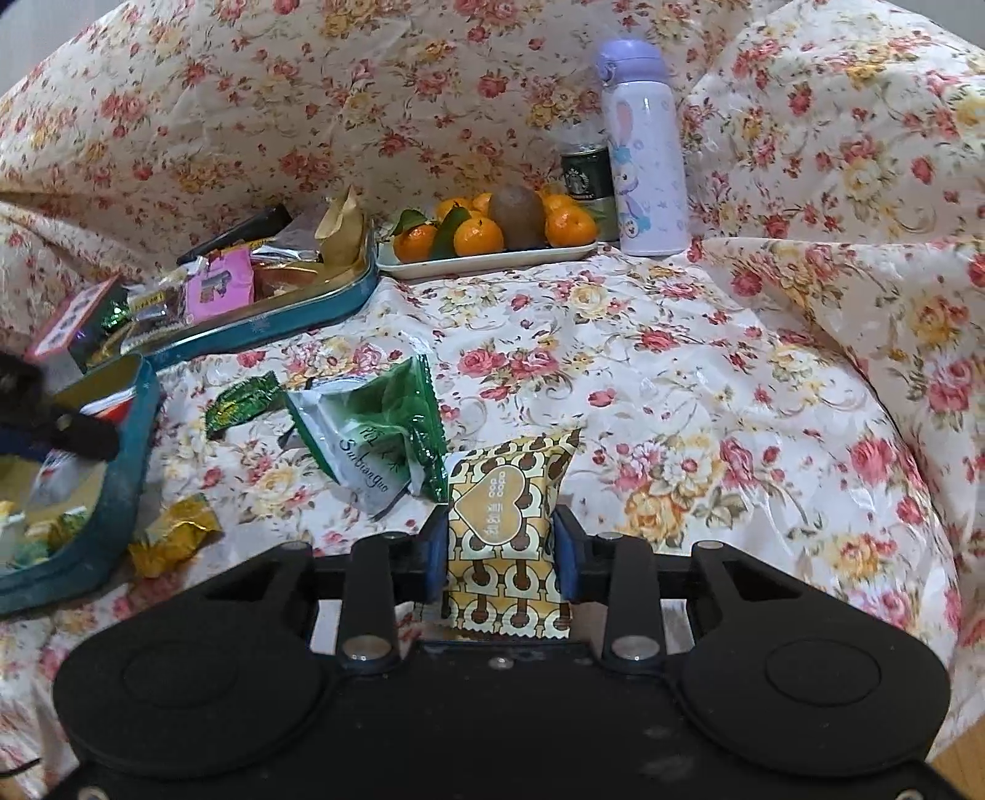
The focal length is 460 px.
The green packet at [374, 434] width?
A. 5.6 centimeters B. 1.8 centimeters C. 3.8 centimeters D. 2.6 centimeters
A

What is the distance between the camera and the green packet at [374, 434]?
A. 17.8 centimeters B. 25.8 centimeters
A

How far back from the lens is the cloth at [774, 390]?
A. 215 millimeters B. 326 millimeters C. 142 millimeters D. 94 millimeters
A

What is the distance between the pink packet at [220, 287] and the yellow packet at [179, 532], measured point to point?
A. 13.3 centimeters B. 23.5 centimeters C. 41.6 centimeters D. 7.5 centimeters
B

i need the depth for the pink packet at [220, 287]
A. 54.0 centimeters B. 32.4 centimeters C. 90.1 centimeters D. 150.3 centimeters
B

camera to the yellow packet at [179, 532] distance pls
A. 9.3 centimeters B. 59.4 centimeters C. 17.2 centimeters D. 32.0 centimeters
C

